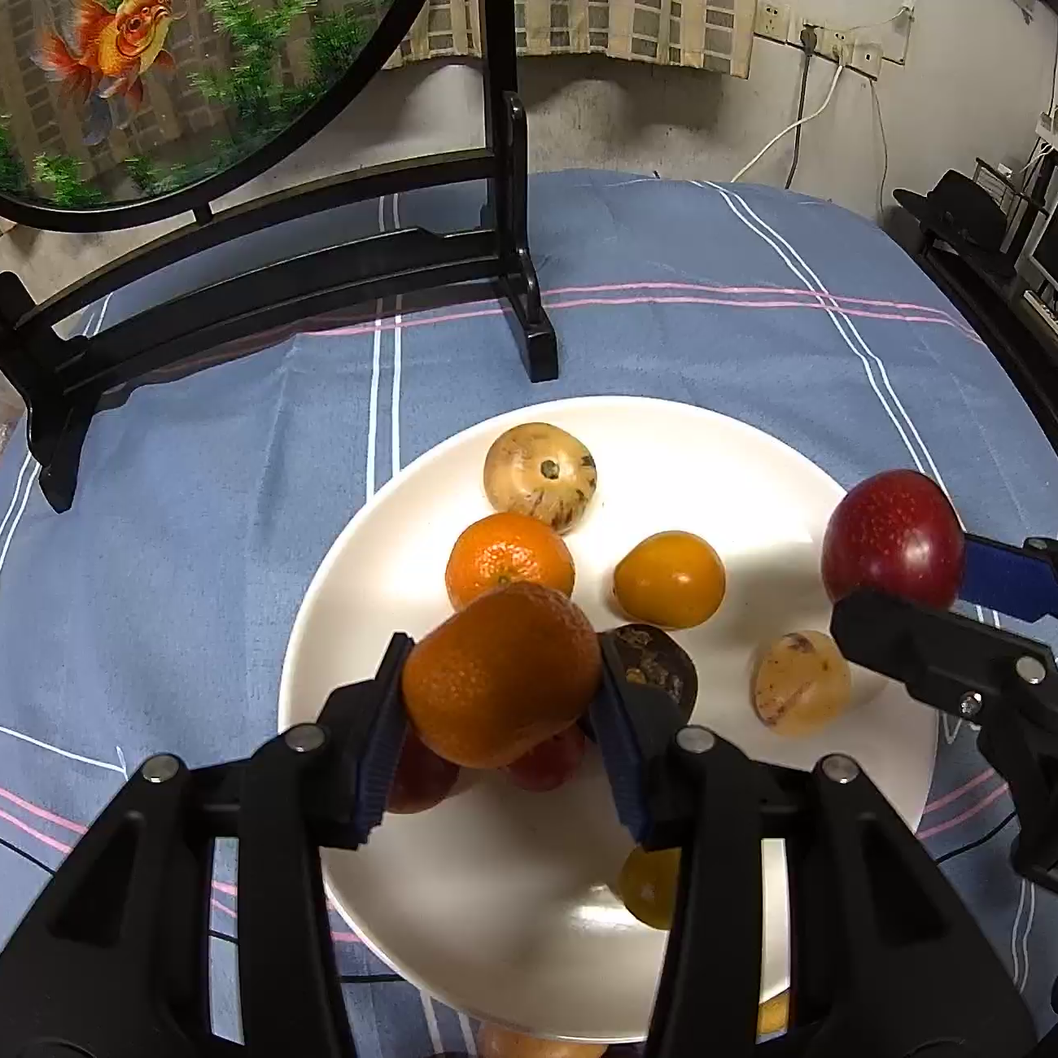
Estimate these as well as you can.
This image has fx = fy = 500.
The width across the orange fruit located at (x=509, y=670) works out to 4.2 centimetres.
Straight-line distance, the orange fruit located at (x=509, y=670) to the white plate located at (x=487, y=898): 11.7 centimetres.
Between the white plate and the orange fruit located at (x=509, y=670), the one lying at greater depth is the white plate.
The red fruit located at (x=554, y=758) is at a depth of 14.3 centimetres.
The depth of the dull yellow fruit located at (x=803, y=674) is 14.9 centimetres.
